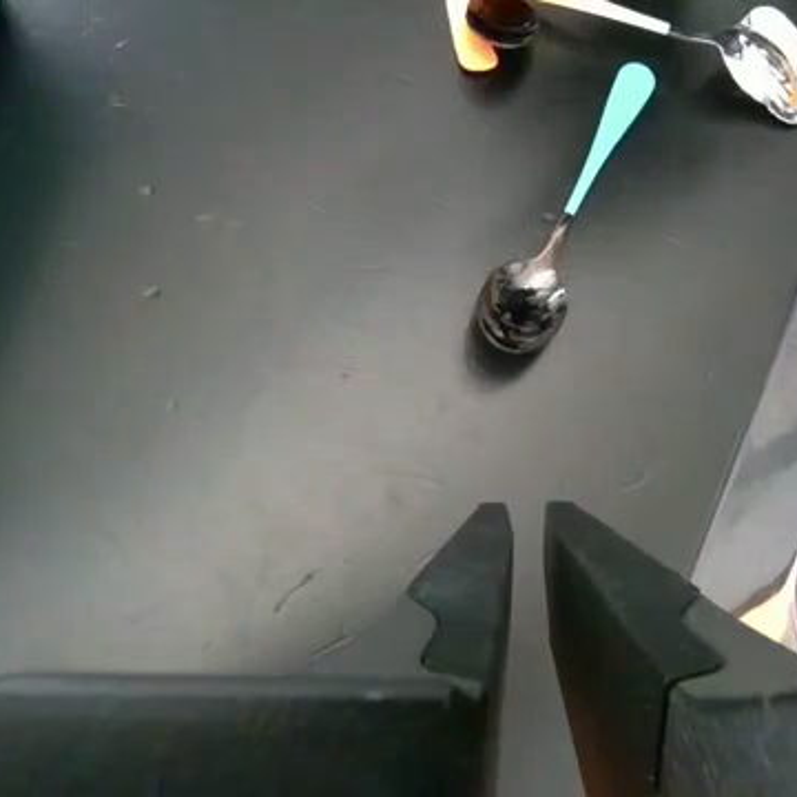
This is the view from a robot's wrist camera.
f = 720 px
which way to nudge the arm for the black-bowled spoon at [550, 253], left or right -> right
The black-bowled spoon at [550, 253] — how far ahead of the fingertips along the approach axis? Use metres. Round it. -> 0.20
